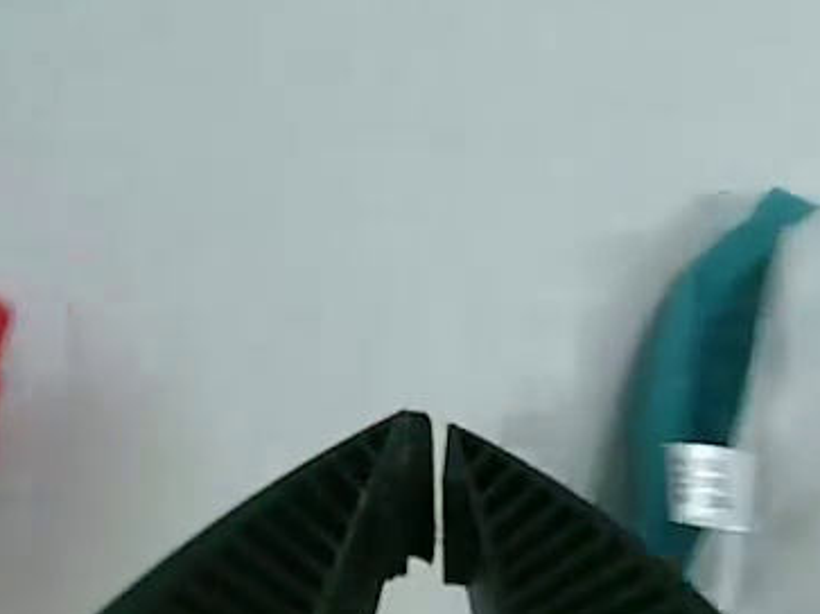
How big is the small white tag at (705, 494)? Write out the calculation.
Physical size ≈ 1.4 cm
Edge pixels: (703, 527), (710, 446)
Size in pixels = √((710 - 703)² + (527 - 446)²) = 81 px
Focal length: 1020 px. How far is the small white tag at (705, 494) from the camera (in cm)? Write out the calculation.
Depth = focal length · physical size / size in pixels = 1020 · 1.4 / 81 = 17.6 cm
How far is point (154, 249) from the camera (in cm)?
21.8
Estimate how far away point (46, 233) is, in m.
0.214
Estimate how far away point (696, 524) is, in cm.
17.5
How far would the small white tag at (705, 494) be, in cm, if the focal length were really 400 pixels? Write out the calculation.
Depth = focal length · physical size / size in pixels = 400 · 1.4 / 81 = 6.9 cm
